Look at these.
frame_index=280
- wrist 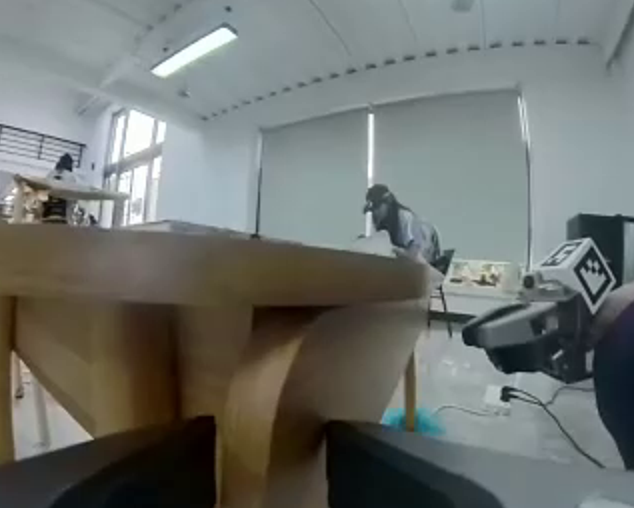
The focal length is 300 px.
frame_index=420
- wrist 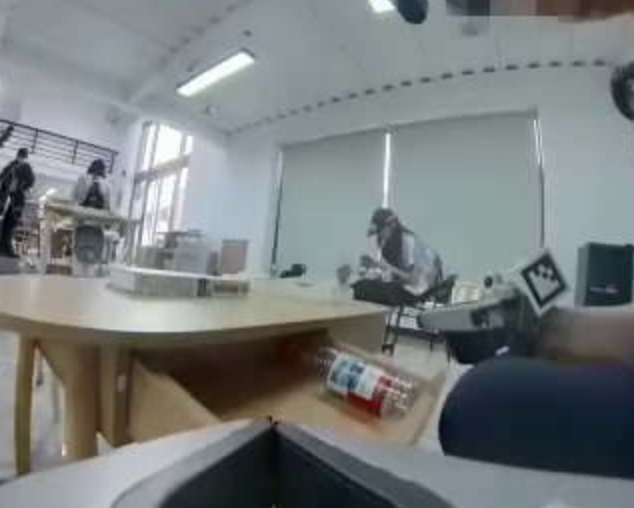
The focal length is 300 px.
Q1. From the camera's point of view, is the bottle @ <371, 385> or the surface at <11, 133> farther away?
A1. the surface at <11, 133>

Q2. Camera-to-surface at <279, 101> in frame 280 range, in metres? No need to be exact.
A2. roughly 4.2 metres

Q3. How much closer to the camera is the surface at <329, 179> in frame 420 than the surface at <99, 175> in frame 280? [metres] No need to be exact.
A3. 2.6 metres

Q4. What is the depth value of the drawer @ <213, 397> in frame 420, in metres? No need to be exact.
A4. roughly 0.3 metres

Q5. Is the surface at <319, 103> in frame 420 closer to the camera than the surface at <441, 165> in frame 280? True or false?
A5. false

